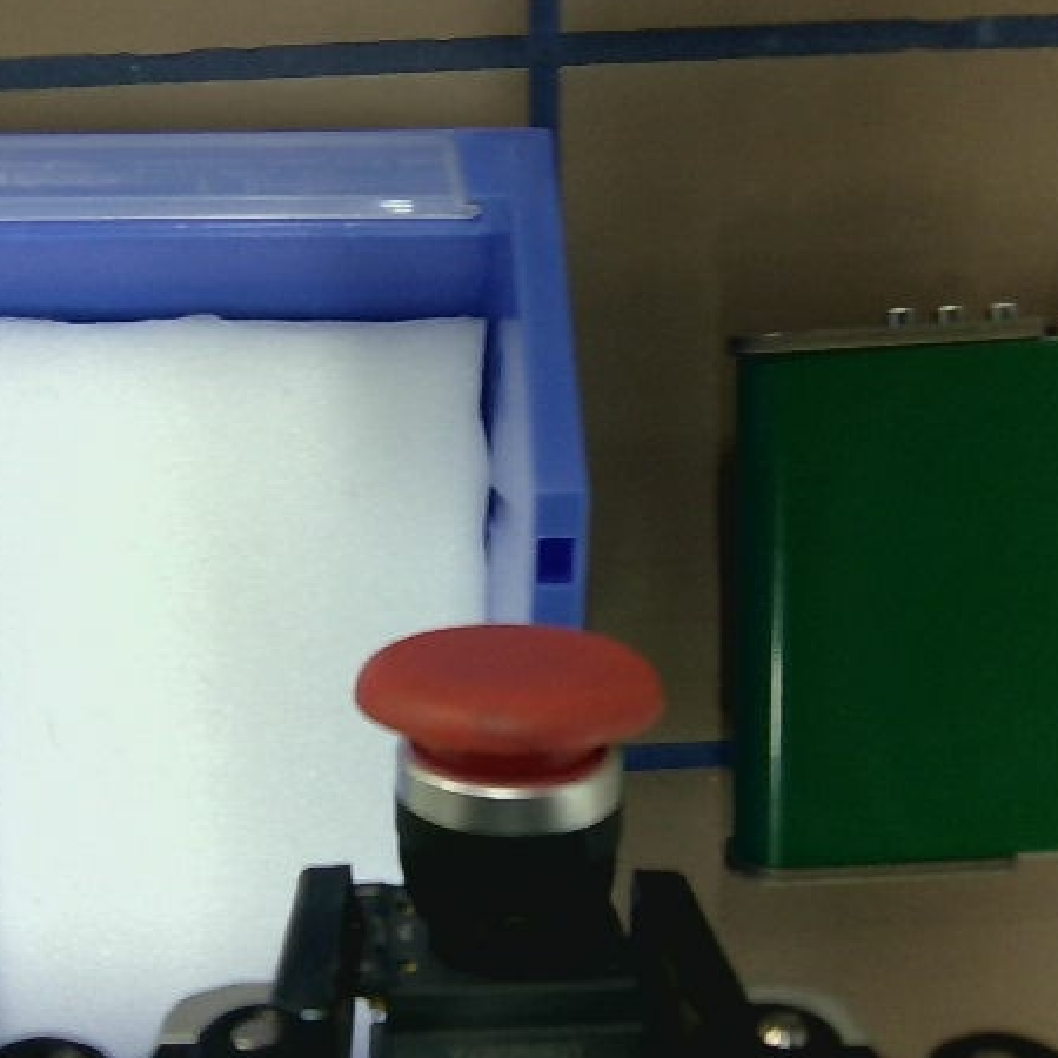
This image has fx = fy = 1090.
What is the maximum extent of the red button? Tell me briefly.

The true length of the red button, not its pixel size, is 3.9 cm.

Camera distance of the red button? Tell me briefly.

Looking through the camera, the red button is about 13.3 cm away.

